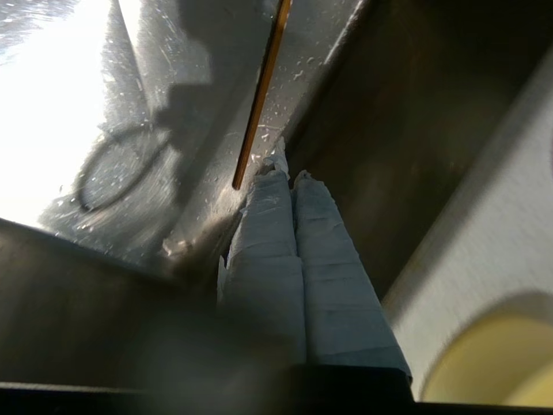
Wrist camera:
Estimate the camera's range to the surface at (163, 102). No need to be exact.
325 mm
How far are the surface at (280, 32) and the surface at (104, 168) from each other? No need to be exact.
199 mm
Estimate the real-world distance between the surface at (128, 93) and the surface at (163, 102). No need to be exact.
30 mm
